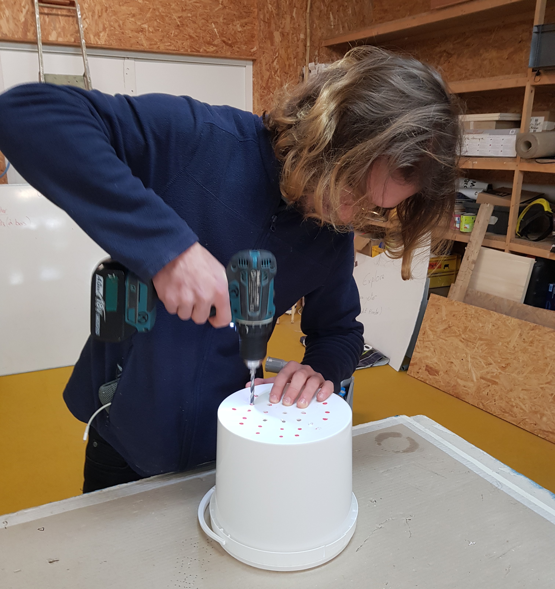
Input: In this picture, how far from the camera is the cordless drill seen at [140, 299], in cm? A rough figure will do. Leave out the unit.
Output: 105
